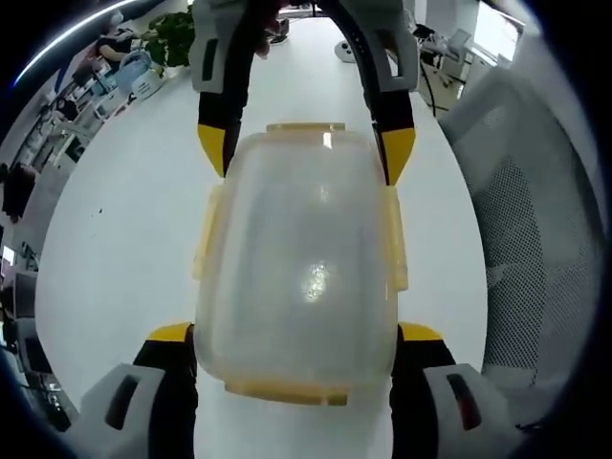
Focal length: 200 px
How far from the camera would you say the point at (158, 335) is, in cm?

7.3 centimeters, roughly.

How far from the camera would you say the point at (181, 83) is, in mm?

I'd estimate 418 millimeters.

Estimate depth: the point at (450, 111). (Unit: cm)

22.5 centimeters from the camera.

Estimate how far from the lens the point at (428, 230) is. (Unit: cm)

About 17.7 centimeters.

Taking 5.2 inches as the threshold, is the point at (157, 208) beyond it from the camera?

yes

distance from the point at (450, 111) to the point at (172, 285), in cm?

Best guess: 46.6 centimeters.

